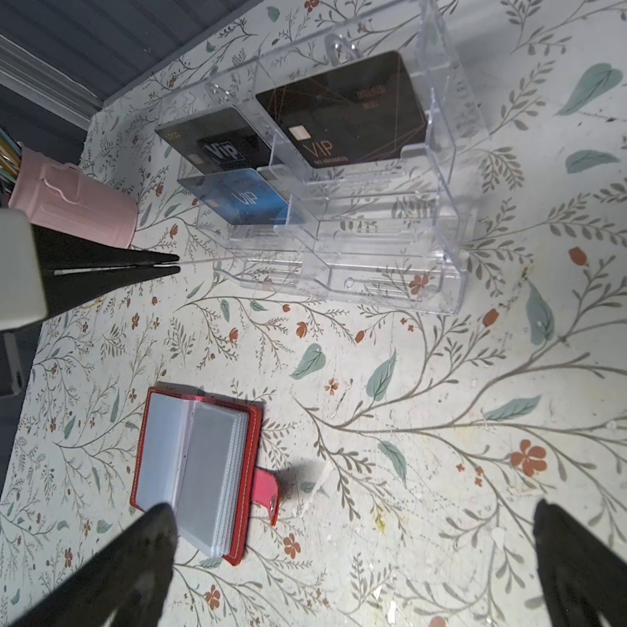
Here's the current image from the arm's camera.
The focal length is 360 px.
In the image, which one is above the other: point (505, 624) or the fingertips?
The fingertips.
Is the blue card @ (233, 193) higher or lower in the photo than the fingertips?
Higher.
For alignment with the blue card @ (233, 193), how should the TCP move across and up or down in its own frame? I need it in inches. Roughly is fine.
3 inches left / 2 inches up.
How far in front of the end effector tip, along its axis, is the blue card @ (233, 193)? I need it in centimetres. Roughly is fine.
Roughly 19 centimetres.
